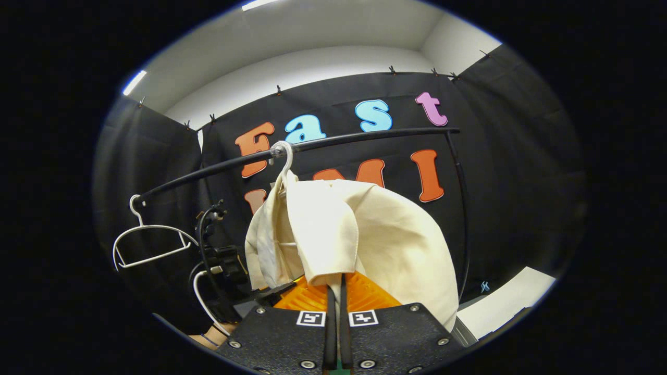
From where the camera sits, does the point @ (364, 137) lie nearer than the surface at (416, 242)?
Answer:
no
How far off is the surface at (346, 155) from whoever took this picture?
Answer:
0.822 m
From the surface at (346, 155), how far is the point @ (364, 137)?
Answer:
0.533 m
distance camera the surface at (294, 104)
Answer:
0.843 m
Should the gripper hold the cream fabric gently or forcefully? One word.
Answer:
Gently
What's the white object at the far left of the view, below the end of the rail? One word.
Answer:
Hanger
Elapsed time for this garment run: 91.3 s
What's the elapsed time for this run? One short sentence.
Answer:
The elapsed time is 91.3 s.
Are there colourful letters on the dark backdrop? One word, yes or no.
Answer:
Yes
